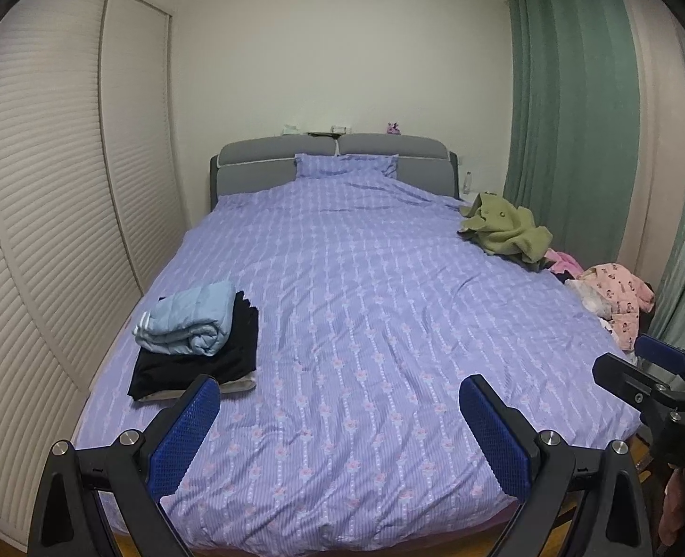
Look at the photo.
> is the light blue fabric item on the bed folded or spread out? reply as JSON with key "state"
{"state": "folded"}
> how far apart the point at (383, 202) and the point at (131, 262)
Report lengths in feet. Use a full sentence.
The actual distance between the point at (383, 202) and the point at (131, 262) is close to 5.4 feet.
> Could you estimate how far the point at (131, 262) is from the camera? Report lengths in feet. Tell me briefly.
The scene depth at the point at (131, 262) is 5.0 feet.
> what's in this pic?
A bedroom with a large bed, a stack of fabric items and some loose clothes on it, wardrobe doors on the left, curtains on the right and black and blue gripper jaws in the foreground.
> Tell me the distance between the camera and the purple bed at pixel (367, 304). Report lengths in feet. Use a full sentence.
The distance from the camera to the purple bed at pixel (367, 304) comes out to 2.8 feet.
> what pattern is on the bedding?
It has stripes with small flowers.
